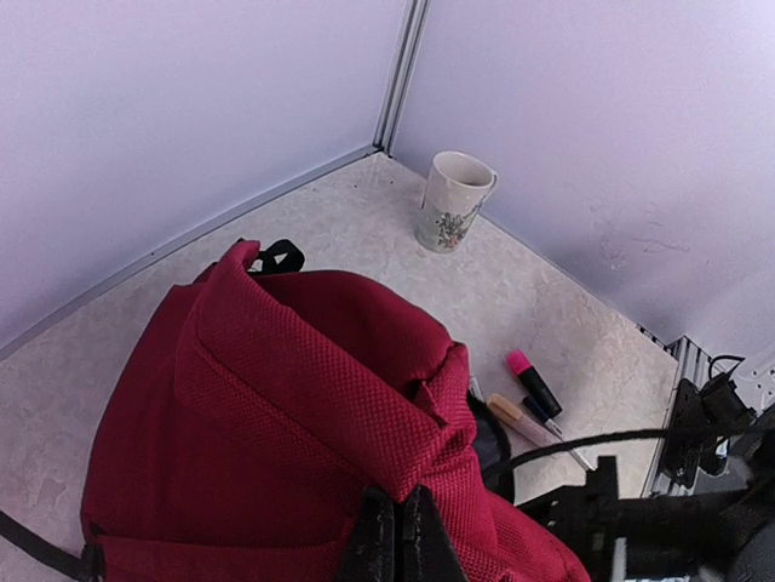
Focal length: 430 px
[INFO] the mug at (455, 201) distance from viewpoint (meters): 0.592
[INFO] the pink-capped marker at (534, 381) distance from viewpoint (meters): 0.528
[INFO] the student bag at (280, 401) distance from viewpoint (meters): 0.100
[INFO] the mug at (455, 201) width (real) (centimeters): 8.6
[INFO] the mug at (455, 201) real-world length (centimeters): 15.9
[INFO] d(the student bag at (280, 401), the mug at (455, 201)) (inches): 20.8
